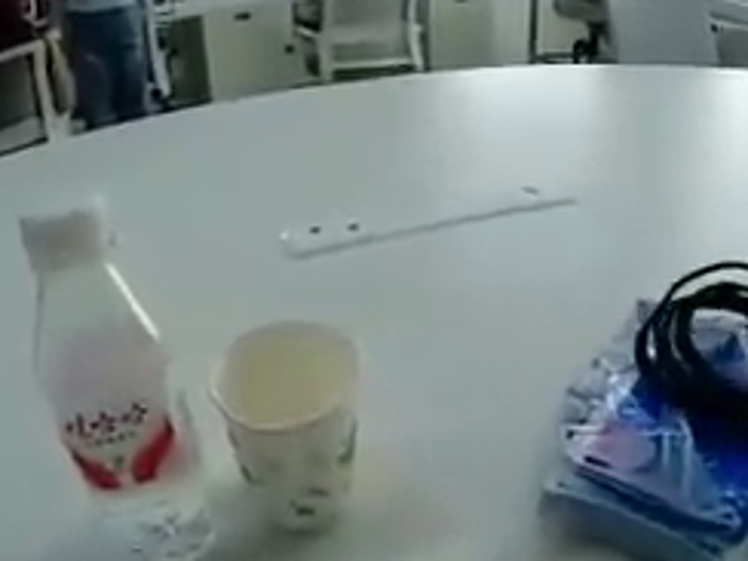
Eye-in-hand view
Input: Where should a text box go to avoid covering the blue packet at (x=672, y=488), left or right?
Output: left
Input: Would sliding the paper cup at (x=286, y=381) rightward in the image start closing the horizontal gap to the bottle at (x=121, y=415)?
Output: no
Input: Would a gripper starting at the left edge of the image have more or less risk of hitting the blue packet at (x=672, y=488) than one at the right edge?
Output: less
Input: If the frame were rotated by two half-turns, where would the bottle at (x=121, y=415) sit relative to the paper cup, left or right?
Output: left
